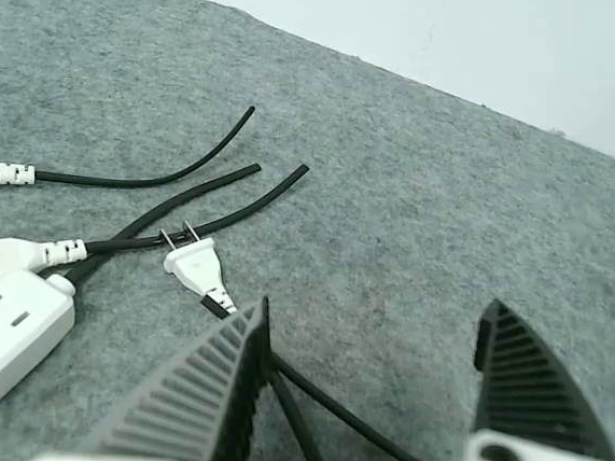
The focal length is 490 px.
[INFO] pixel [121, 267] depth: 19.2 centimeters
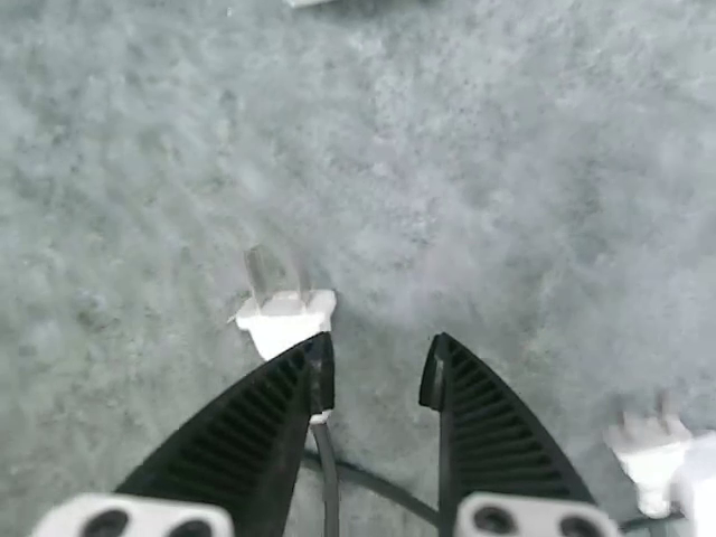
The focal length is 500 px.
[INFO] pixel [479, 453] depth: 8.8 centimeters
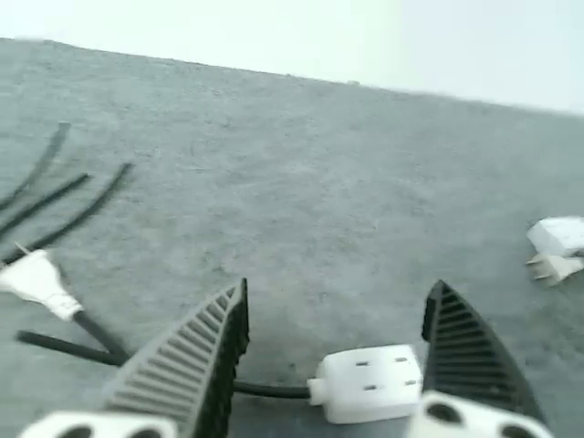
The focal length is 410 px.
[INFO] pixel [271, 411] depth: 19.2 centimeters
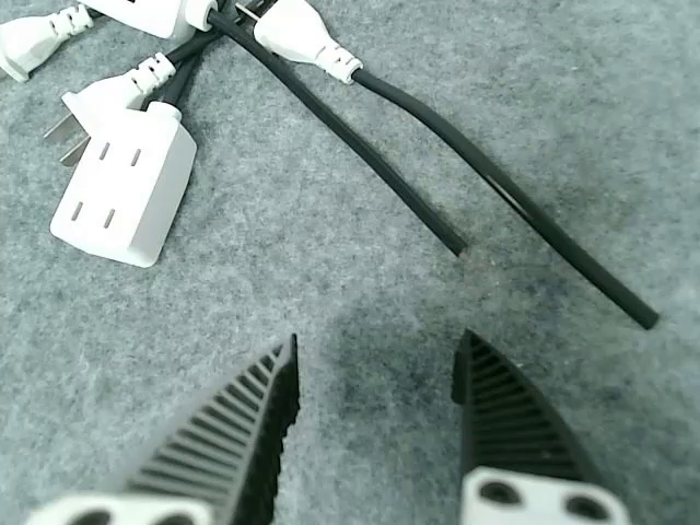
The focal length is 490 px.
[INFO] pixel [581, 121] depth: 16.0 centimeters
